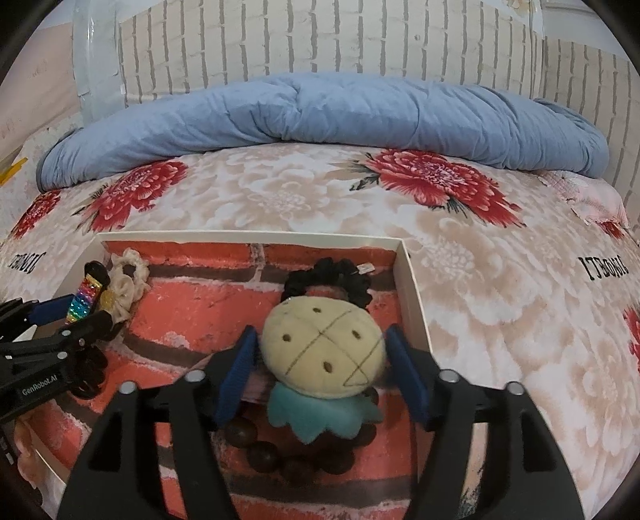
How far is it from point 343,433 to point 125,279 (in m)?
0.200

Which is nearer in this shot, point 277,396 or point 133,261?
point 277,396

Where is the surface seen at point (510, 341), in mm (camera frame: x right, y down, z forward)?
(154, 64, 149)

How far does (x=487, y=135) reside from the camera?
0.391 m

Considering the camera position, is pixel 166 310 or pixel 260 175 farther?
pixel 260 175

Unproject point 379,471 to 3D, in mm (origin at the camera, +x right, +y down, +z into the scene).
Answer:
(33, 116, 98)

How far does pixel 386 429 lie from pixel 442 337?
0.082 metres

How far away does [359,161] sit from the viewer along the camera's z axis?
39.8 centimetres

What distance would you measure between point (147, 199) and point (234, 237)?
0.265m

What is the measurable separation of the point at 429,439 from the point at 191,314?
183 mm

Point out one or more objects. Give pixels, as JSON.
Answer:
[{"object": "pale brick-pattern wall", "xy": [320, 36]}]

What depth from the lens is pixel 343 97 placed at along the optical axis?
1.358 feet

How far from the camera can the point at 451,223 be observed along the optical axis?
24.5 centimetres

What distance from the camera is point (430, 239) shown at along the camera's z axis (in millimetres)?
235

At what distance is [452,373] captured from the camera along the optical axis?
73 millimetres

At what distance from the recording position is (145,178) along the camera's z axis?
372 millimetres

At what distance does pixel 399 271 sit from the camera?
0.616 ft

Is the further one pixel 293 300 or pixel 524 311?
pixel 524 311
